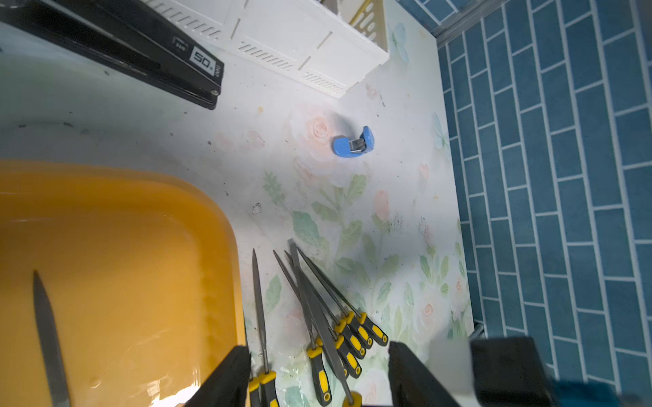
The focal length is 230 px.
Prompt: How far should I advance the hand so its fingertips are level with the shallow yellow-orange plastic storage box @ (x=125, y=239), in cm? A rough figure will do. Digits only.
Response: 9

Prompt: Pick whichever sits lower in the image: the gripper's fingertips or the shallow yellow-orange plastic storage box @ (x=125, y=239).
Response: the gripper's fingertips

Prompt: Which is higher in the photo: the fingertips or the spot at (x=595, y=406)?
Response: the fingertips

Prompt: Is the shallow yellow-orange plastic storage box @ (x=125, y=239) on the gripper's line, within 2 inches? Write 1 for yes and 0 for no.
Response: 0

